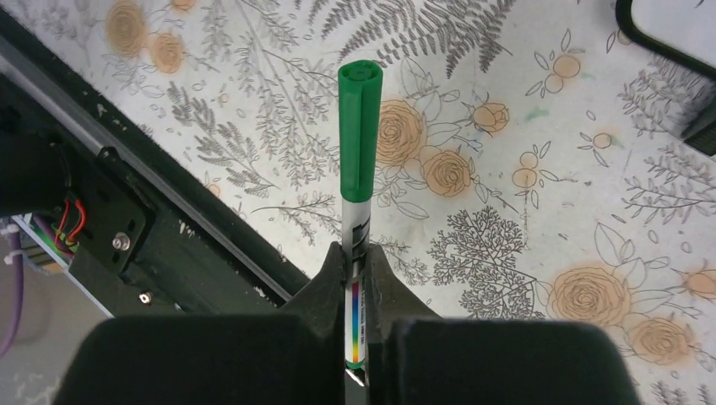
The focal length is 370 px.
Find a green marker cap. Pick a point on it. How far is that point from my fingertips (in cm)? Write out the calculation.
Where the fingertips would meet: pixel (359, 251), depth ~ 14.9 cm
Green marker cap: pixel (359, 73), depth ~ 9.8 cm
Forward = object depth - fingertip depth = 9.8 - 14.9 = -5.1 cm
Right of the fingertips ~ 0.0 cm
Down from the fingertips ~ -5.4 cm
Straight-line distance = sqrt(forward**2 + right**2 + down**2) = sqrt((-5.1)**2 + 0.0**2 + (-5.4)**2) = 7.4 cm
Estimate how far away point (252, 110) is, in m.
0.247
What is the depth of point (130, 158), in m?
0.291
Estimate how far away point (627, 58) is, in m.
0.180
